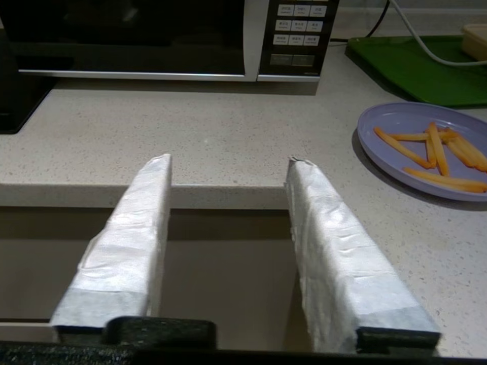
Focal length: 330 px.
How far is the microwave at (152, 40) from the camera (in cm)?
47.7
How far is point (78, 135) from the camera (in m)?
0.430
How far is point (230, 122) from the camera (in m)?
0.442
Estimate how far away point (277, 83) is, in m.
0.506
